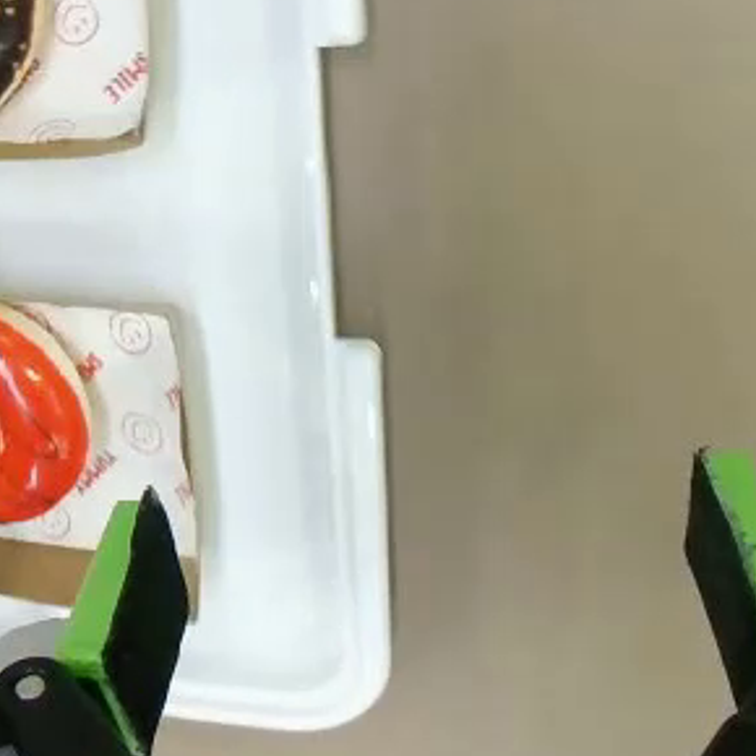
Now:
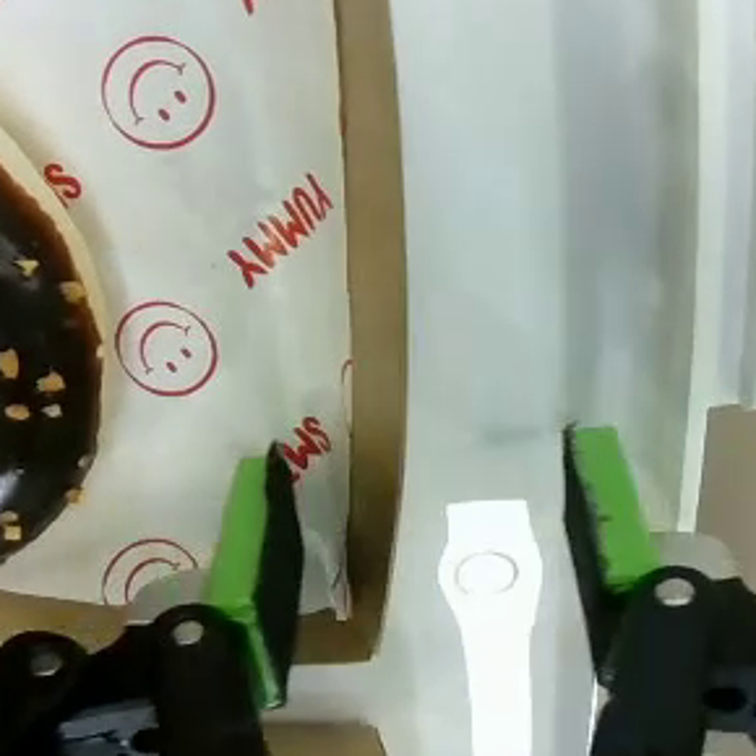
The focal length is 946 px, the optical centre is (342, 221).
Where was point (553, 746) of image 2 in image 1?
[288, 317]
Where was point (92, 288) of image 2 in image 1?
out of view
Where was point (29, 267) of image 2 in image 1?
out of view
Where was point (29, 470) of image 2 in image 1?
out of view
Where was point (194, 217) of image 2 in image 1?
out of view
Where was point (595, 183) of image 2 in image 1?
out of view
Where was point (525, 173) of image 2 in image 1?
out of view
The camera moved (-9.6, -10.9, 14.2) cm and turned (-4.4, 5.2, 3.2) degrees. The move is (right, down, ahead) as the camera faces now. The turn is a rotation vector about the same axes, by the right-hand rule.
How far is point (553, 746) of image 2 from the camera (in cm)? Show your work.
Match in image 1: (288, 317)
Lens distortion: too large to triangulate
Depth ~ 18.9 cm
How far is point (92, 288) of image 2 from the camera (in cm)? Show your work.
Match in image 1: out of view, so can't triangulate
Depth ~ 14.6 cm
